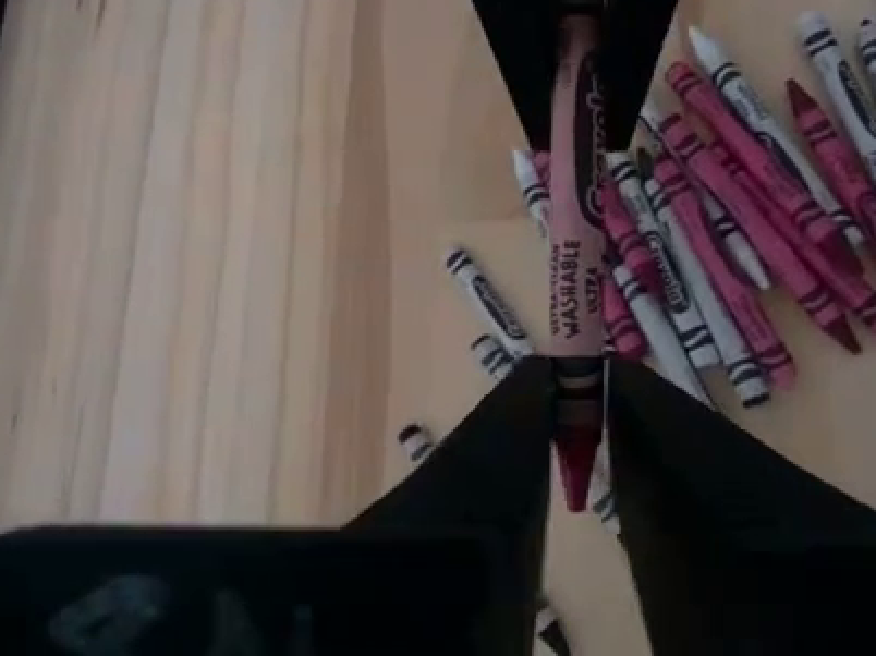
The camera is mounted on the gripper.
Given the pink crayon @ (835, 155), is the pinkish-red crayon @ (739, 299) down or up from it in the picture? -> down
What's the sideways direction that gets the gripper in line with the pinkish-red crayon @ (739, 299)? -> right
Judging by the picture, is the pink crayon @ (835, 155) right of the gripper or left of it? -> right
